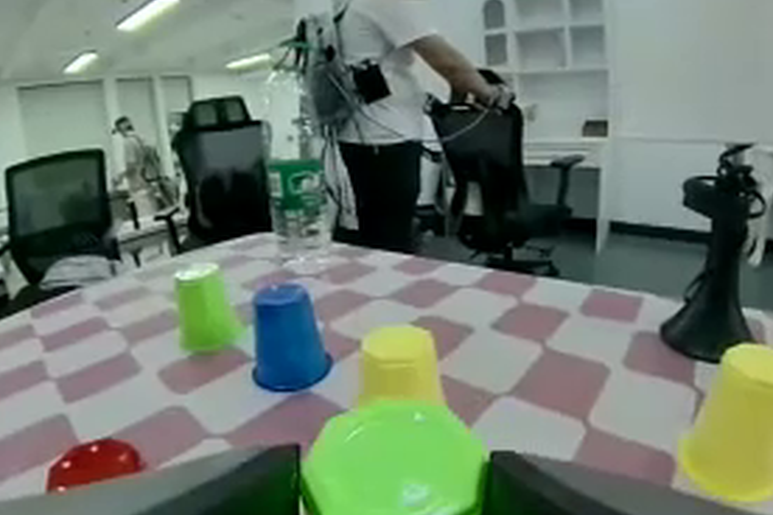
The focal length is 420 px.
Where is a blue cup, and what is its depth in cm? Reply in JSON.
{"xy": [287, 342], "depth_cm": 32.3}
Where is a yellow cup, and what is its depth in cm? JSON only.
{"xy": [399, 368], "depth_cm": 23.1}
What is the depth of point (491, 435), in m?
0.268
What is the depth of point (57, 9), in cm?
292.3
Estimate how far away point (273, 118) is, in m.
0.555
